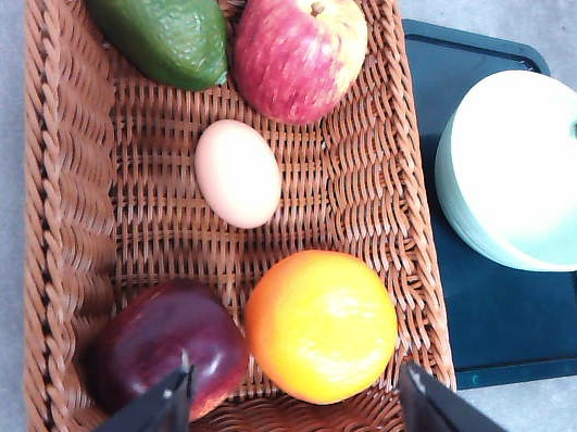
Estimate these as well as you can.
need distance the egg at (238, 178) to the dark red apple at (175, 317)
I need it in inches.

3

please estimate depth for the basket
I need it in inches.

10

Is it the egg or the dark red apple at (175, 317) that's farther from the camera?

egg

